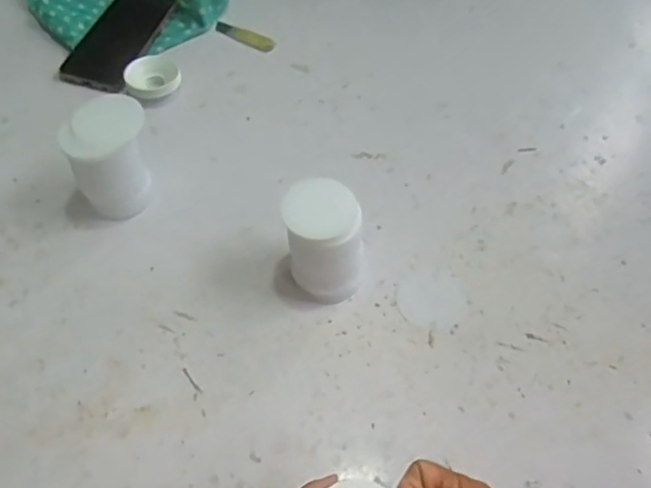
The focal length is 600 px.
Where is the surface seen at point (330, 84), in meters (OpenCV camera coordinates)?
(0.006, -0.180, 0.677)

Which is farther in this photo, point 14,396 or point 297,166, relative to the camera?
point 297,166

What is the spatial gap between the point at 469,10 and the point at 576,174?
28.2 cm

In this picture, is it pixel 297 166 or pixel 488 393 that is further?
pixel 297 166

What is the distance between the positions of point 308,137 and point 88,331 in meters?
0.287

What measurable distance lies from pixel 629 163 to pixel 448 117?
19.1 centimetres

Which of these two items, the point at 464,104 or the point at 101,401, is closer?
the point at 101,401

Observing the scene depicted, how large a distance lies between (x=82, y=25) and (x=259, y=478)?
561mm

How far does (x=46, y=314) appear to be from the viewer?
507 millimetres

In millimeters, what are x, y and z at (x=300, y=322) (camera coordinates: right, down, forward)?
(-21, 66, 504)

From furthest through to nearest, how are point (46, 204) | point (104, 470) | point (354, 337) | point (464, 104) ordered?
point (464, 104) → point (46, 204) → point (354, 337) → point (104, 470)

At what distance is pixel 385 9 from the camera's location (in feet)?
2.481

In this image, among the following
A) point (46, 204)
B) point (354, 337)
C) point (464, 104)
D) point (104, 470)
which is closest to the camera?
point (104, 470)

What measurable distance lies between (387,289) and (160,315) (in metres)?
0.194

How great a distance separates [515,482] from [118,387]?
0.306m

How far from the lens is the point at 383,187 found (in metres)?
0.591

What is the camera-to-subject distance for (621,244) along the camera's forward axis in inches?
22.00

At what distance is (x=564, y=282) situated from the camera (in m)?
0.531

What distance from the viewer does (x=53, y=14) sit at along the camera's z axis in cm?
70.2

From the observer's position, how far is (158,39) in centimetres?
70.9

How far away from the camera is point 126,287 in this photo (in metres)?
0.522

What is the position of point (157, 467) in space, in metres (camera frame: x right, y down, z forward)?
(-0.122, 0.163, 0.437)

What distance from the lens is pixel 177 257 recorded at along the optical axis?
1.772ft
